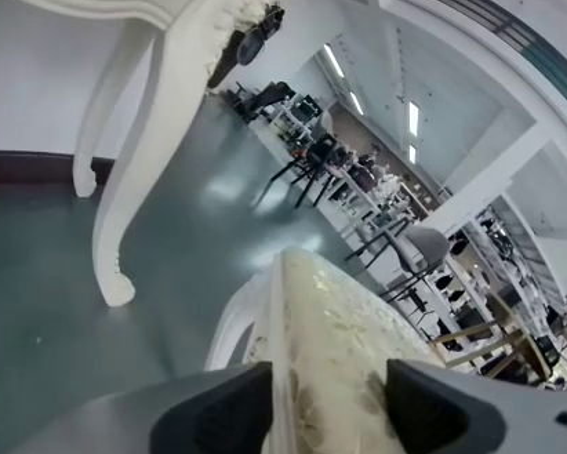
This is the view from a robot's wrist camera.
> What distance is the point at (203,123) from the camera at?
1.777 m.
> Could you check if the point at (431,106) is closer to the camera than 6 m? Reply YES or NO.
YES.
